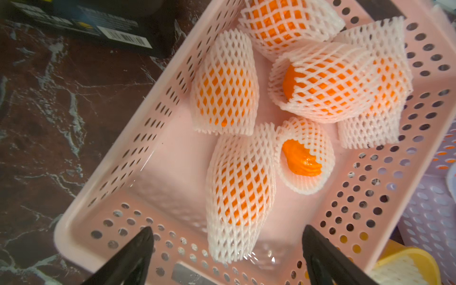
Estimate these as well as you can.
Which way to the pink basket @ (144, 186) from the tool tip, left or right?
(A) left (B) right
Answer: (A)
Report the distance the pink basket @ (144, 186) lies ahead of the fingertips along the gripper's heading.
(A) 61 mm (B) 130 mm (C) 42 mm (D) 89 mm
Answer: (D)
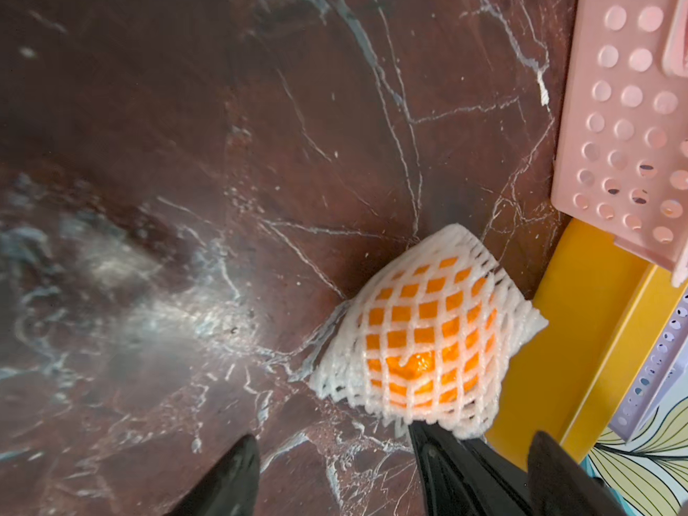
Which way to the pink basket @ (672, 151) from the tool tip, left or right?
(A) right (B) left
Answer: (A)
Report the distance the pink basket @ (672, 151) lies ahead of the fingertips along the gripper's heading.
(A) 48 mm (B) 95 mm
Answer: (B)
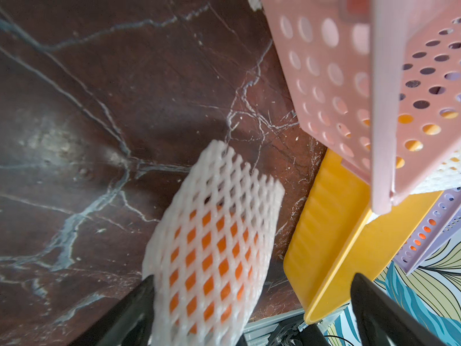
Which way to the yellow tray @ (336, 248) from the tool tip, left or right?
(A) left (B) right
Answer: (B)
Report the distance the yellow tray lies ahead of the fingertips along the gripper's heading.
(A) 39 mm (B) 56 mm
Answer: (B)
